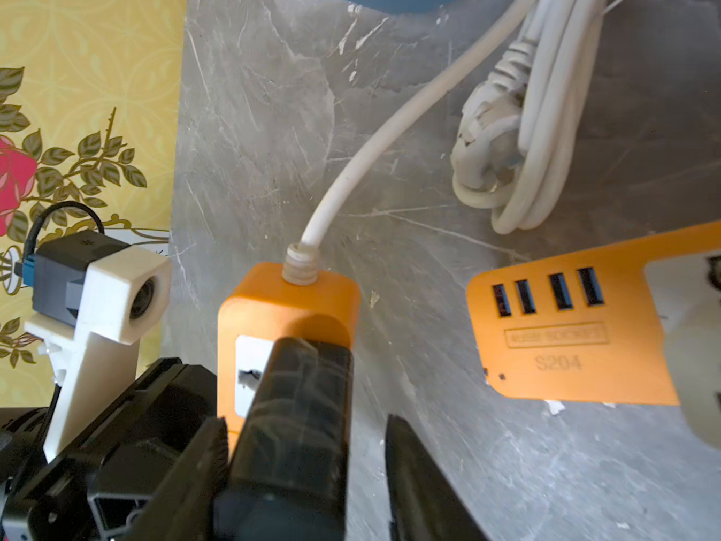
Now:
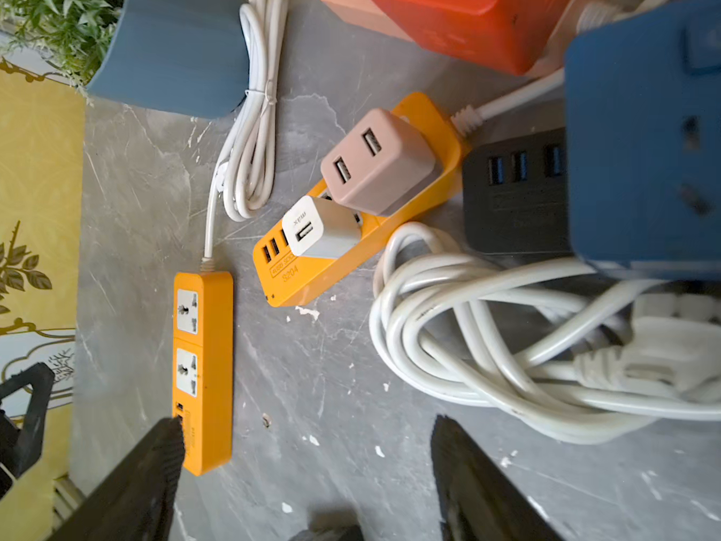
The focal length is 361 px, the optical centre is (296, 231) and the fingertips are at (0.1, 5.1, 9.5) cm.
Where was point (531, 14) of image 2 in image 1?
out of view
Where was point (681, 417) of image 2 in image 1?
out of view
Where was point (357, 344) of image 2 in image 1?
[651, 504]
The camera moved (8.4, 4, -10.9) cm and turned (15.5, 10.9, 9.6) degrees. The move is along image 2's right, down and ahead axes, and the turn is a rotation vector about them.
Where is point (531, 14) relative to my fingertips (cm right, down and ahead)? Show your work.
Same point in image 1: out of view, so can't triangulate
Estimated depth ~ 13.5 cm
Right of the camera ~ 8.8 cm
Down from the camera ~ -7.6 cm
Offset = (right, down, depth) - fingertips = (8.8, -7.6, 13.5) - (0.1, 5.1, 9.5) = (8.7, -12.7, 4.0) cm
Between the fingers? no
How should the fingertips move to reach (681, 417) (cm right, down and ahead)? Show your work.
Same point in image 1: out of view, so can't triangulate
Estimated depth ~ 12.4 cm
Right of the camera ~ 13.3 cm
Down from the camera ~ 6.0 cm
Offset = (right, down, depth) - fingertips = (13.3, 6.0, 12.4) - (0.1, 5.1, 9.5) = (13.2, 0.9, 2.9) cm
Between the fingers? no
